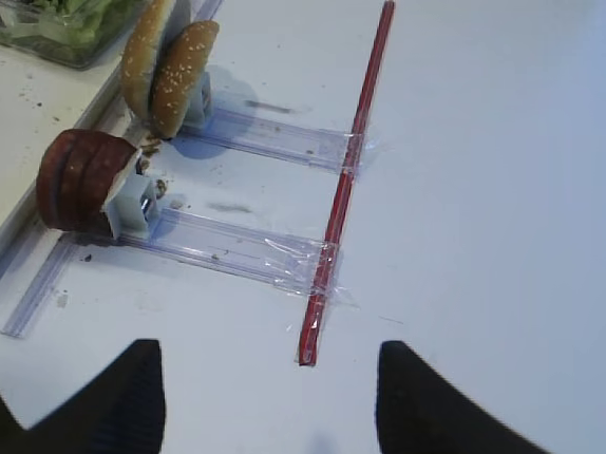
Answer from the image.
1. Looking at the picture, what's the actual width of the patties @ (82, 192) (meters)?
0.041 m
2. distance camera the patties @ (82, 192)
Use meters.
0.280 m
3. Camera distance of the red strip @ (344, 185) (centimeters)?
36.3 cm
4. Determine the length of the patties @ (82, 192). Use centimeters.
6.2 cm
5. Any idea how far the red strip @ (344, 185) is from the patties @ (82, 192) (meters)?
0.175 m
